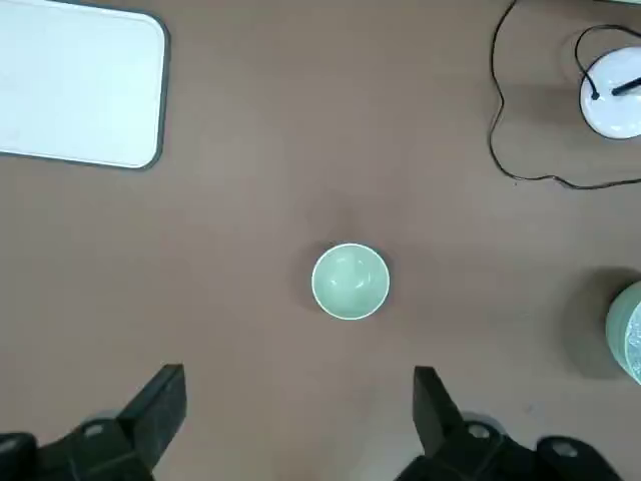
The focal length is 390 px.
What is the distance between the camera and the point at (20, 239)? 64.6 cm
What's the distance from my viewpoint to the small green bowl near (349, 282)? 64.5 cm
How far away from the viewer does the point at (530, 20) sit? 61.0 cm
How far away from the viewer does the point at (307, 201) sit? 64.3 cm
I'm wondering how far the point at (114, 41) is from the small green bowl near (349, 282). 53.5 cm
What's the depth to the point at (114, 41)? 60.8 cm
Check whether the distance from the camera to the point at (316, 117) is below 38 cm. no
